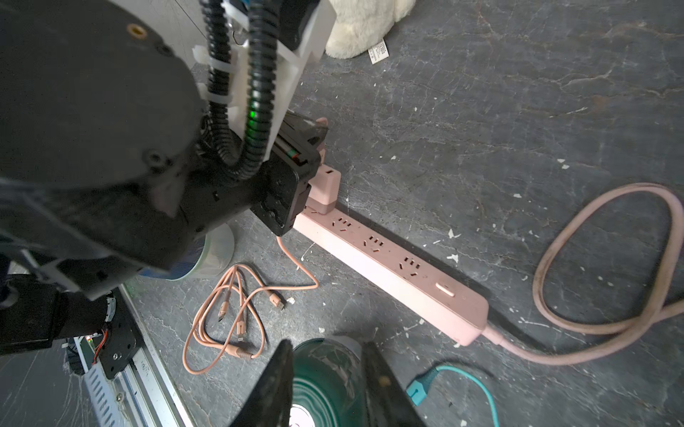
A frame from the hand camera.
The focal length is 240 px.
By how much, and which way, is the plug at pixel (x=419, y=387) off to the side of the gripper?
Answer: 8.6 centimetres right
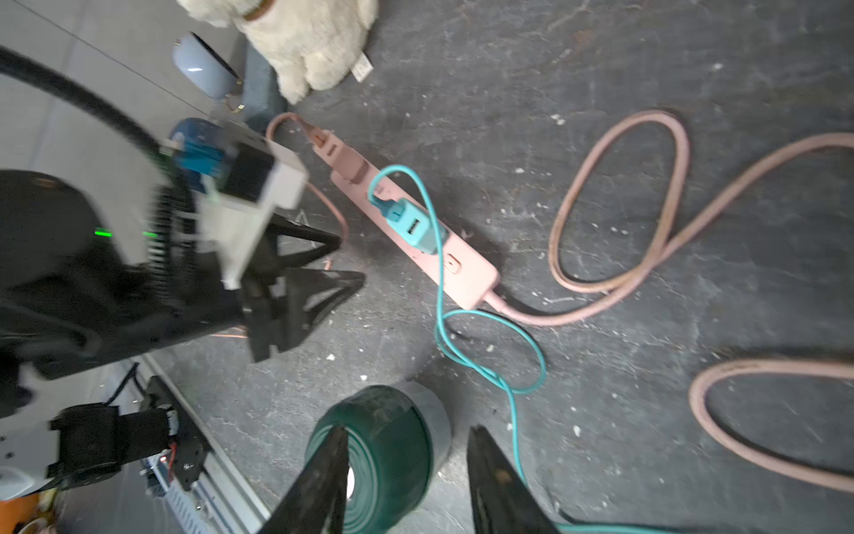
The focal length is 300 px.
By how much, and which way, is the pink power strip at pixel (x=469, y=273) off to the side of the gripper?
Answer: 4.9 centimetres right
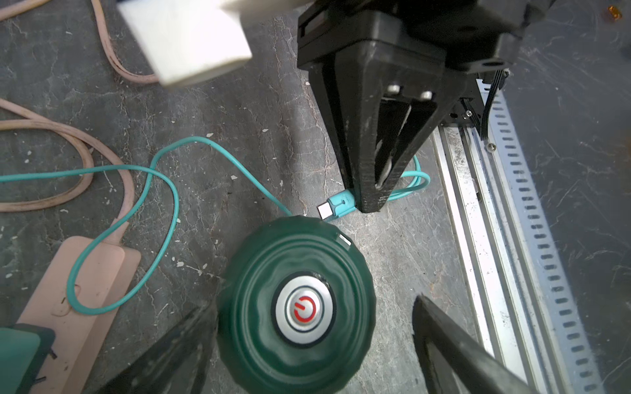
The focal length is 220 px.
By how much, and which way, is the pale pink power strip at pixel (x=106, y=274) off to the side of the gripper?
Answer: 14.9 centimetres left
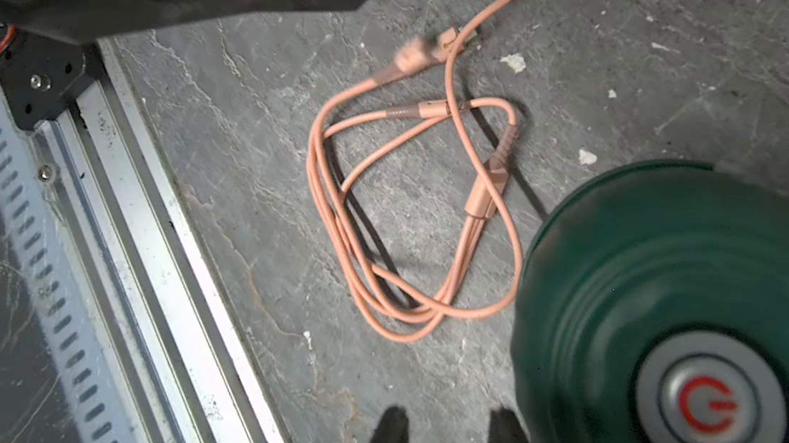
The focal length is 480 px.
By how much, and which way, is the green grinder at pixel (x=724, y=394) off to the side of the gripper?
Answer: 5.0 centimetres right
